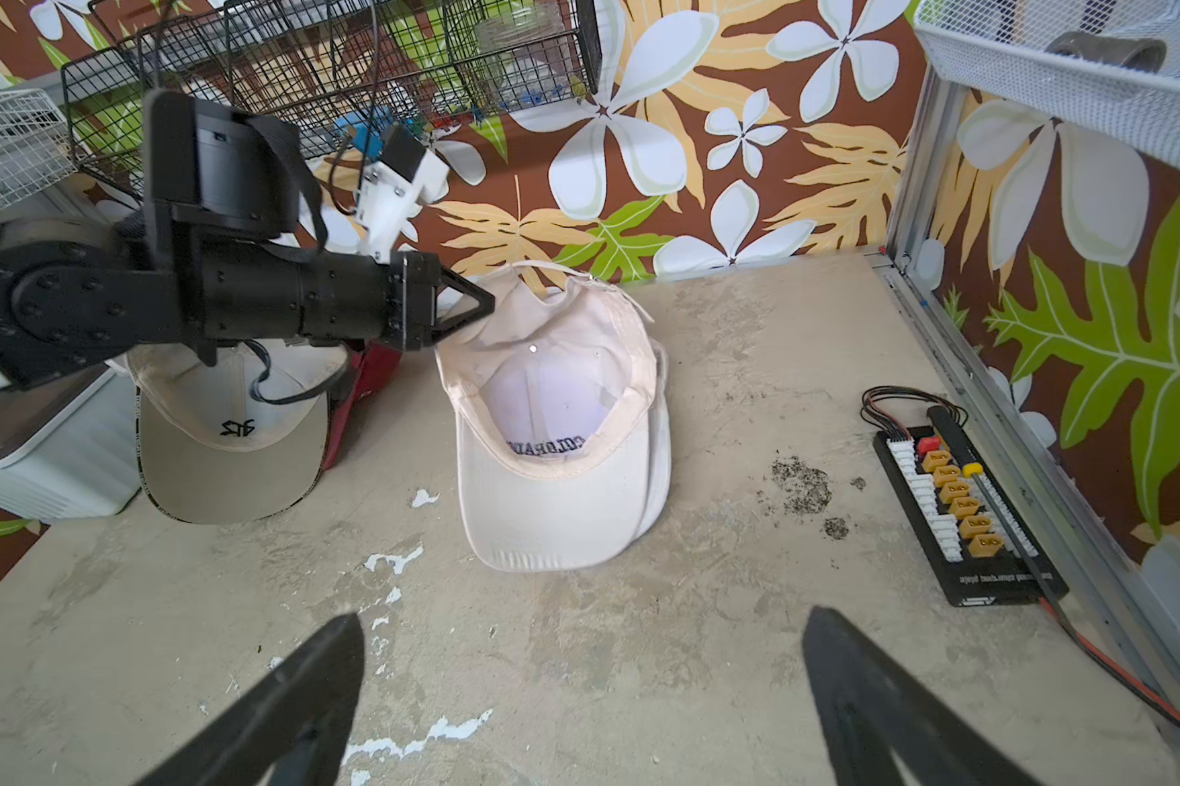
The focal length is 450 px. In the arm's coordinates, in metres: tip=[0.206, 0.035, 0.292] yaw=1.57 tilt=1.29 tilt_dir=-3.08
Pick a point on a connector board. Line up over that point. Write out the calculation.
Connector board: pixel (964, 509)
Where the gripper would land: below the image
Error right in the image: about 0.237 m
Error up in the image: about 0.156 m
Image right, in the arm's axes = (cos(yaw), sin(yaw)) = (cos(1.57), sin(1.57)) = (0.001, 1.000)
Image up, in the arm's axes = (-sin(yaw), cos(yaw)) = (-1.000, 0.001)
Move = error right * image right + error up * image up = 0.237 * (0.001, 1.000) + 0.156 * (-1.000, 0.001) = (-0.156, 0.237) m
Target = tip + move = (0.206, 0.035) + (-0.156, 0.237) = (0.050, 0.272) m
Distance to move = sqrt((-0.156)^2 + 0.237^2) = 0.284 m
Lined up to begin with (within 0.02 m)? 0.284 >= 0.02, so no
